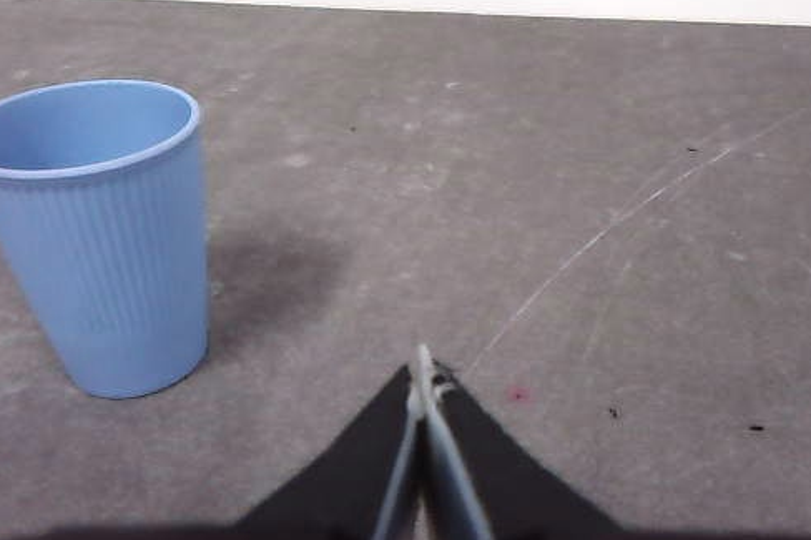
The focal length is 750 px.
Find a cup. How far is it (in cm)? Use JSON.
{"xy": [83, 170], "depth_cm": 23.5}
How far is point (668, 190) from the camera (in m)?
0.43
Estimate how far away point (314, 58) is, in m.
0.63
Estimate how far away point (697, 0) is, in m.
0.68
